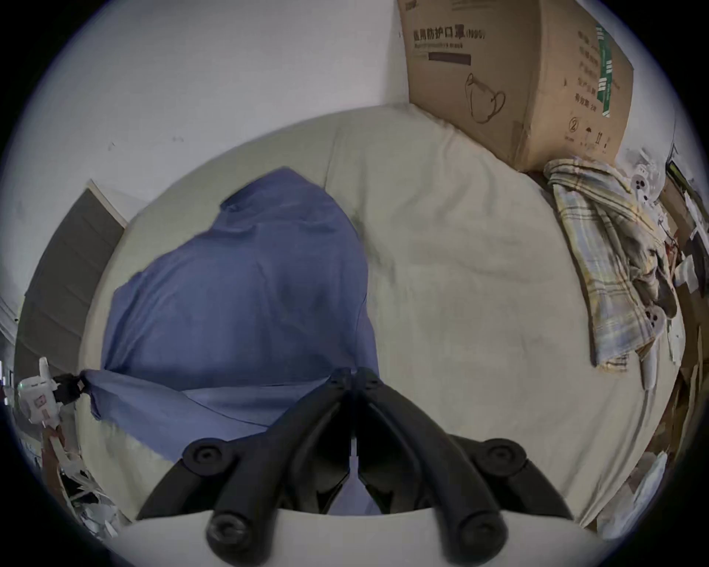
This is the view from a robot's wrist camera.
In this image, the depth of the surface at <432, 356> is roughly 16.6 centimeters.
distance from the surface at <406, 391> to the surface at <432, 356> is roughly 3.7 centimeters
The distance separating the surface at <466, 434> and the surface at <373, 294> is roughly 15.5 centimeters.
